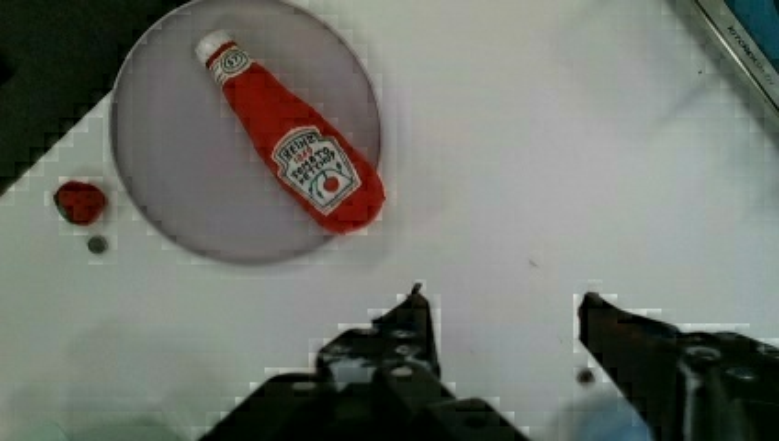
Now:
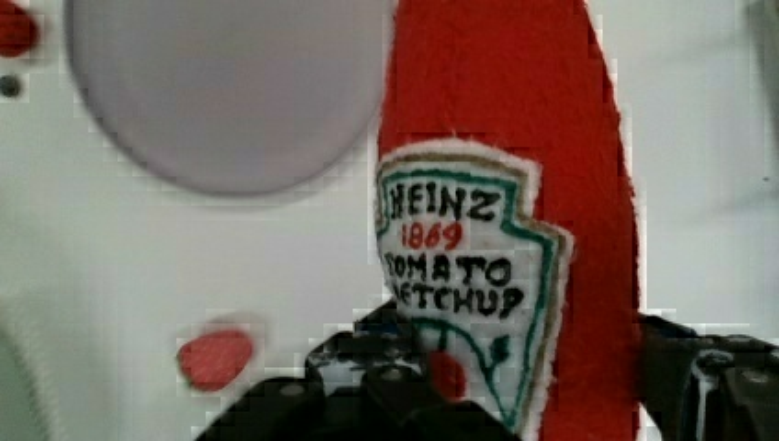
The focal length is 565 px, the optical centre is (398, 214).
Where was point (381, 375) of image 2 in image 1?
on the gripper
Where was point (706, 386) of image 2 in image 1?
on the gripper
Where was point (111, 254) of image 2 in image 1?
[167, 327]
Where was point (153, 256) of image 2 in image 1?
[199, 315]
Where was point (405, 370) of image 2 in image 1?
on the gripper
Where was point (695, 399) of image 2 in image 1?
on the gripper
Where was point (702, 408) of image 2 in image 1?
on the gripper
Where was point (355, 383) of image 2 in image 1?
on the gripper
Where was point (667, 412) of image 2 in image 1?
on the gripper
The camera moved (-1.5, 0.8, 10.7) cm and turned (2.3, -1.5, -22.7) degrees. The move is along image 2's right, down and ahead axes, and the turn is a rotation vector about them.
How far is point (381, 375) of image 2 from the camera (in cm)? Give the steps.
Same point in image 1: it moves with the camera, so can't triangulate
Depth: about 10.7 cm
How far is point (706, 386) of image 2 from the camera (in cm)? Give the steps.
Same point in image 1: it moves with the camera, so can't triangulate
Depth: about 11.6 cm
